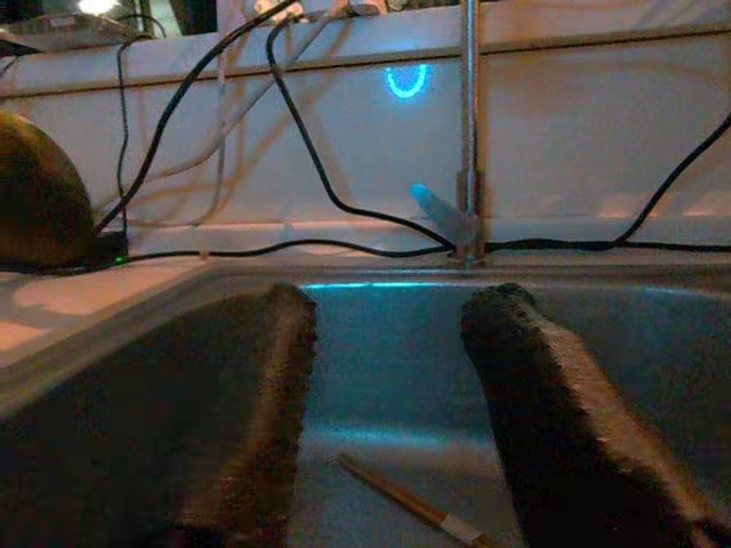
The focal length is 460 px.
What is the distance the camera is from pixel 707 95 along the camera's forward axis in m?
0.392

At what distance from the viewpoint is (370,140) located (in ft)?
1.531

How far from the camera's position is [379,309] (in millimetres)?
417

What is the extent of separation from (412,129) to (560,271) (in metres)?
0.193

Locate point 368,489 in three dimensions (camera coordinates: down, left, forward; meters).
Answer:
(0.194, -0.005, 0.396)

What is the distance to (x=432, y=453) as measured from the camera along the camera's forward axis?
413 millimetres

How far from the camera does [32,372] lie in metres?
0.266

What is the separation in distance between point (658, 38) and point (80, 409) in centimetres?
51.6

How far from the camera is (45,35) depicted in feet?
1.530

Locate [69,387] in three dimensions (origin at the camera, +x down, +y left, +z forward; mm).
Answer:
(72, 173, 269)

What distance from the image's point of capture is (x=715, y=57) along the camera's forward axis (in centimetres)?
38.2

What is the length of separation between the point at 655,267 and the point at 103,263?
21.89 inches

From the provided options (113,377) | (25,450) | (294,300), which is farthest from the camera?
(113,377)

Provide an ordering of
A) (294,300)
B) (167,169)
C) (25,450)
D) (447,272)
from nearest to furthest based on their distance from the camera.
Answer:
(294,300) → (25,450) → (447,272) → (167,169)

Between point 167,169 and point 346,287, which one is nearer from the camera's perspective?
point 346,287

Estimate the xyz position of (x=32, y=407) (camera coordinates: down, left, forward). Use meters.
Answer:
(0.076, 0.178, 0.246)

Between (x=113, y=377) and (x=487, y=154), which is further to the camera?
(x=487, y=154)

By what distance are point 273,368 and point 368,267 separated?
37.5cm

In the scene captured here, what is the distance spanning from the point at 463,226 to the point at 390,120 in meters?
0.138

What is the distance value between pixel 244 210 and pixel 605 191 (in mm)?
382

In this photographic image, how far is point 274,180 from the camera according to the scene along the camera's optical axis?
1.682 feet

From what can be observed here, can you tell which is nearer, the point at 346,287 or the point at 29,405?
the point at 29,405

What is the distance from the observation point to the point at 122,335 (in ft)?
1.063
